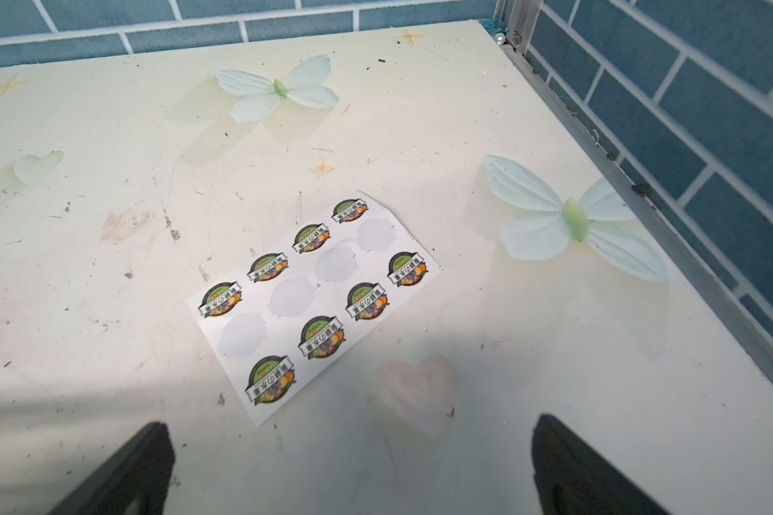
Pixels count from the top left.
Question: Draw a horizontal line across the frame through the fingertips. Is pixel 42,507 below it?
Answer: Yes.

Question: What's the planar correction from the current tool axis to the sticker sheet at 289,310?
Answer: 27 mm left; 35 mm down.

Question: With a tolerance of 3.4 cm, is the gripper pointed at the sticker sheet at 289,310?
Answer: no

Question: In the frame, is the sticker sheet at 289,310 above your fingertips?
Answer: Yes.

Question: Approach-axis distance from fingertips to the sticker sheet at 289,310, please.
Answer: About 89 mm.

